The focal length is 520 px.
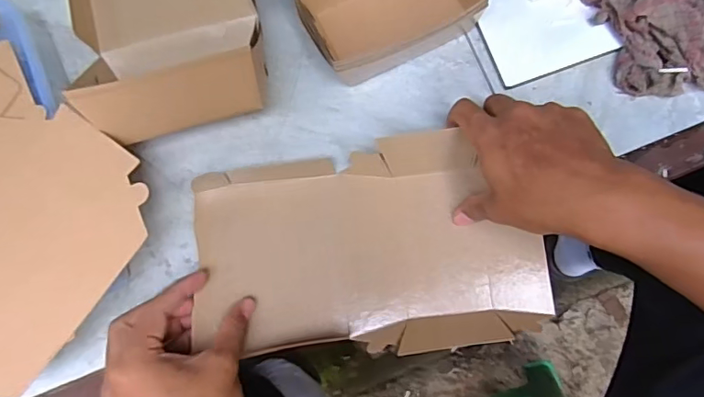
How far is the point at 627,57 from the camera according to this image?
0.425m

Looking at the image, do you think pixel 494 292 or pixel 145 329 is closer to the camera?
pixel 145 329

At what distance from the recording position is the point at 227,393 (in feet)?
1.199

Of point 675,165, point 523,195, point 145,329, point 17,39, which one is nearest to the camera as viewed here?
point 523,195

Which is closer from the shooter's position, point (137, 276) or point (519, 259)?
point (519, 259)

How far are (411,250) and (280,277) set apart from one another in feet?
0.369

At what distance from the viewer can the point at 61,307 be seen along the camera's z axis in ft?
1.339

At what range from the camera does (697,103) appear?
1.384 ft

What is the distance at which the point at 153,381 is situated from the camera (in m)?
0.360

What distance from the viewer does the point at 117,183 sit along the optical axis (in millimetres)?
414

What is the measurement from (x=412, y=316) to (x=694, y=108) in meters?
0.306

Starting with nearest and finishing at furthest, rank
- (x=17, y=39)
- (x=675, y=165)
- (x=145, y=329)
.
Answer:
1. (x=145, y=329)
2. (x=675, y=165)
3. (x=17, y=39)

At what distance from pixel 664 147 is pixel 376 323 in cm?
29.2

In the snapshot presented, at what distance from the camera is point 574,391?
38.26 inches

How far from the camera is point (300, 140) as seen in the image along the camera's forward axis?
47.5 centimetres

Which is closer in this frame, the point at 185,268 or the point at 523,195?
the point at 523,195

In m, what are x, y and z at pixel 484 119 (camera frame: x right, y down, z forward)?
(0.100, -0.059, 0.376)

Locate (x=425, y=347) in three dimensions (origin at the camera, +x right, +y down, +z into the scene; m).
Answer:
(0.057, 0.113, 0.391)

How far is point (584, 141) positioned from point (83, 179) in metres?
0.372

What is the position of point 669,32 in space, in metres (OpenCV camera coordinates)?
(0.273, -0.142, 0.410)

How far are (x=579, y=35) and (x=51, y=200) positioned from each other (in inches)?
17.95

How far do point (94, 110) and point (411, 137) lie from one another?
24.4 centimetres

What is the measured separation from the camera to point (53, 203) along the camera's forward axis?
427 millimetres
